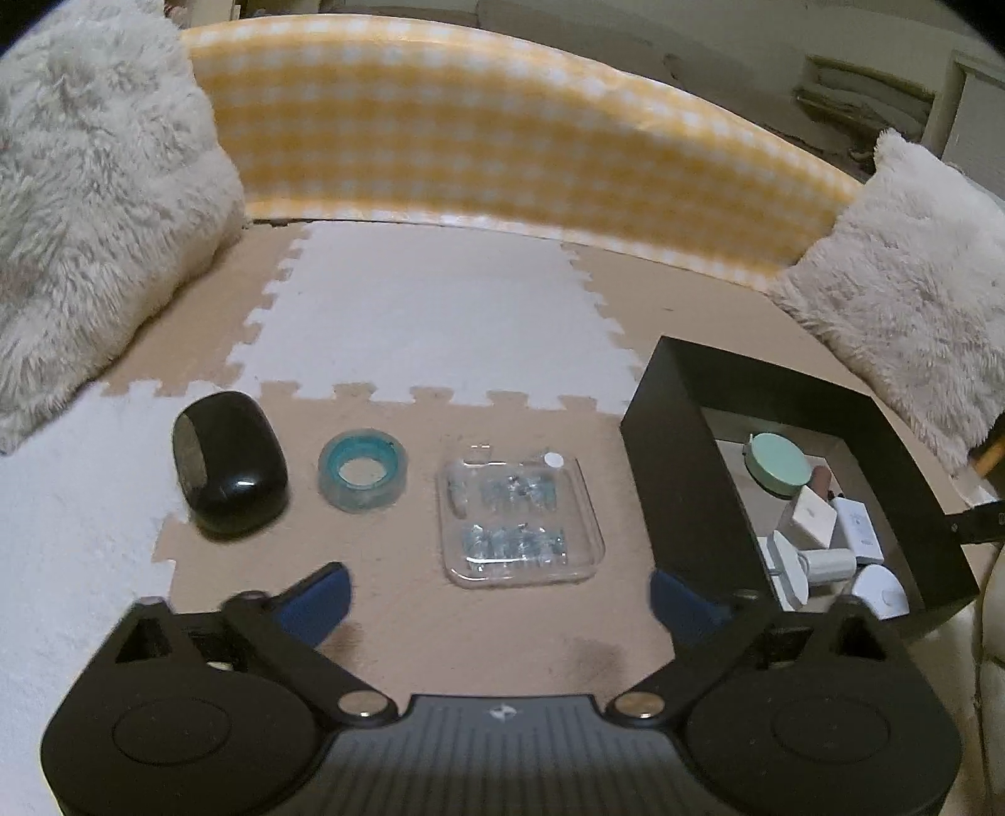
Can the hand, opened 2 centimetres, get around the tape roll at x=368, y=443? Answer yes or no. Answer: no
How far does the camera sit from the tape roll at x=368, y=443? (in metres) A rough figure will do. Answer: Maybe 0.23 metres.
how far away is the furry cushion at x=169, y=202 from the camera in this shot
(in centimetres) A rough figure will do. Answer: The furry cushion at x=169, y=202 sits about 24 centimetres away.
